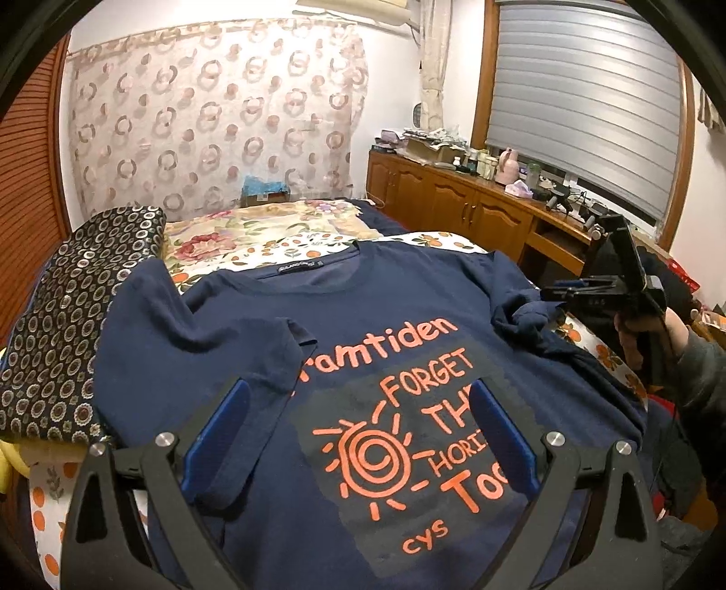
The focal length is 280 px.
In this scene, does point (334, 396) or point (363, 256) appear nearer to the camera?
point (334, 396)

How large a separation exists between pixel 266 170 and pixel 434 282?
1921 millimetres

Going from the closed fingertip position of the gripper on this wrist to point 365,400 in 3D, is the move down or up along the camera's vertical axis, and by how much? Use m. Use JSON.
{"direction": "down", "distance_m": 0.041}

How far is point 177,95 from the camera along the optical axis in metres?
1.155

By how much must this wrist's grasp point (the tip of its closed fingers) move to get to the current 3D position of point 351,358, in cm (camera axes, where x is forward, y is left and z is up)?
(10.5, 0.8, -1.4)

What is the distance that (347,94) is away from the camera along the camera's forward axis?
171.1 cm

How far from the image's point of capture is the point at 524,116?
4.286 ft

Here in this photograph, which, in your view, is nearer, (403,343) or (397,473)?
(397,473)

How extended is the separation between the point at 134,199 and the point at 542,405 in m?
2.276

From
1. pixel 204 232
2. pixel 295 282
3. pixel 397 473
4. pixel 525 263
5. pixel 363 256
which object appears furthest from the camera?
pixel 525 263

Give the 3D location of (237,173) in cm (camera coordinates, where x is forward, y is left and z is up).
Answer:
(172.1, 89.5, 92.8)

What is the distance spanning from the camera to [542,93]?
1111 millimetres

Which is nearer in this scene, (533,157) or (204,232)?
(204,232)

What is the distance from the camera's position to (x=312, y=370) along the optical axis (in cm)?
21.9

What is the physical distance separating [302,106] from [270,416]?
2.130 m

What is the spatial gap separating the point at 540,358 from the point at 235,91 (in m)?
2.146

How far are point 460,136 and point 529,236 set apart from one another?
1.104 meters

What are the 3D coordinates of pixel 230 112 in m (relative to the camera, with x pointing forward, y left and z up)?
(1.439, 0.904, 1.301)

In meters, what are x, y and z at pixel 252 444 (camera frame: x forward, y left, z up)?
(0.157, 0.072, -0.094)

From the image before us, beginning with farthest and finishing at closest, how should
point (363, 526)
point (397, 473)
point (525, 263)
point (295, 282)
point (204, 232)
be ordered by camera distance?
1. point (525, 263)
2. point (204, 232)
3. point (295, 282)
4. point (397, 473)
5. point (363, 526)

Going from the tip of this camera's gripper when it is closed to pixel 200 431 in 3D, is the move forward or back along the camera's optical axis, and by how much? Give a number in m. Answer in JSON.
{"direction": "back", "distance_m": 0.061}

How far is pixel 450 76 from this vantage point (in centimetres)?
157.7

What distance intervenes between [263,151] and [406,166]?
104.2cm

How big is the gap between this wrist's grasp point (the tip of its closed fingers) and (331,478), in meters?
0.082

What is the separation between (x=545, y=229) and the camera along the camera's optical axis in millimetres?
1120

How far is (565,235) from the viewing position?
1083 millimetres

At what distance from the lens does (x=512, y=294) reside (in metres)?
0.312
